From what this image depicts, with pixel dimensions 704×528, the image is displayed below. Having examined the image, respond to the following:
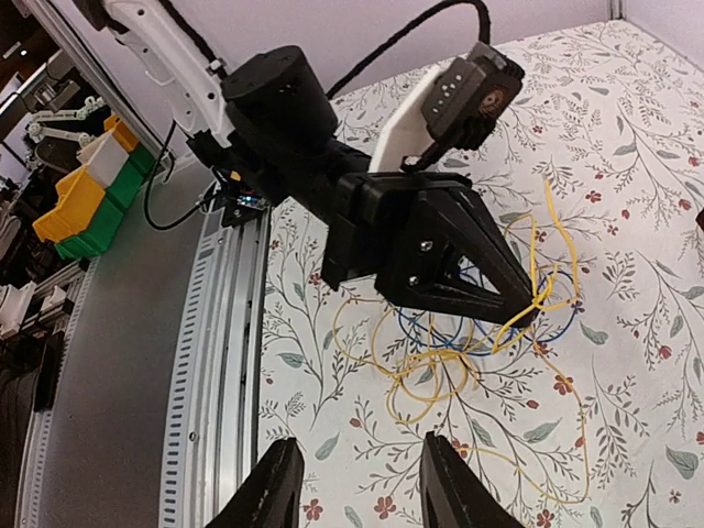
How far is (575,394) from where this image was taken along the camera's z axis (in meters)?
0.242

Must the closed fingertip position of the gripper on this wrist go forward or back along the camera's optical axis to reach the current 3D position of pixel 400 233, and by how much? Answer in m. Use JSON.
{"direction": "forward", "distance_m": 0.097}

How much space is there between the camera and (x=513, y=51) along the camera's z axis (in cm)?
53.0

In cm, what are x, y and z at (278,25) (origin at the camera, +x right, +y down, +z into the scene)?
(-13.4, -42.7, 57.8)

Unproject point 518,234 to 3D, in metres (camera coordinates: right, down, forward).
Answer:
(0.161, -0.026, 0.342)

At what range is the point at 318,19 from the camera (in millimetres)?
574

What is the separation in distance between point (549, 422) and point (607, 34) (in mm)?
648

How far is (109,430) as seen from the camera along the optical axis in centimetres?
40.2

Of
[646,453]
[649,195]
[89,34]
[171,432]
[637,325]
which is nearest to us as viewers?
[646,453]

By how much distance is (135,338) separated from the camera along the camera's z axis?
1.587ft

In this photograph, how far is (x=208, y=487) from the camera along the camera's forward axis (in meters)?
0.309

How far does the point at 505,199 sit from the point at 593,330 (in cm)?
16.8

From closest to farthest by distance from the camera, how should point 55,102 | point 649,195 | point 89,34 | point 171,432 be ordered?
point 649,195 → point 171,432 → point 89,34 → point 55,102

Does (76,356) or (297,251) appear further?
(76,356)

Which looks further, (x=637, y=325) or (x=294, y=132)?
(x=637, y=325)

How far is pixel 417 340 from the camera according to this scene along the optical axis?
32.3cm

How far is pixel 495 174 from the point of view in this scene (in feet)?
1.295

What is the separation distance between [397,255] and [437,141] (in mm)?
62

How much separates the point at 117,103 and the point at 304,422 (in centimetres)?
71.6

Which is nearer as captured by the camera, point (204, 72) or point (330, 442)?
point (204, 72)

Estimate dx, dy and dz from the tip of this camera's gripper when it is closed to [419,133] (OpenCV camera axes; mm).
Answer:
(34, -120, 94)

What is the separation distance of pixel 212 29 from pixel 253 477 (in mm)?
727

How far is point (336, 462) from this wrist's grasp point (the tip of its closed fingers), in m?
0.225

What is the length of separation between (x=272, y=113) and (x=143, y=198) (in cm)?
69.4

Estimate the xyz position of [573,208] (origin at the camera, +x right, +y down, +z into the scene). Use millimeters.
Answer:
(222, -54, 331)

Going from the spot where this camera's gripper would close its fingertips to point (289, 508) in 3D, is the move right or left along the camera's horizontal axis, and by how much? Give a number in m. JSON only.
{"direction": "left", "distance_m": 0.018}

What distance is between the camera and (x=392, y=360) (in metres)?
0.322
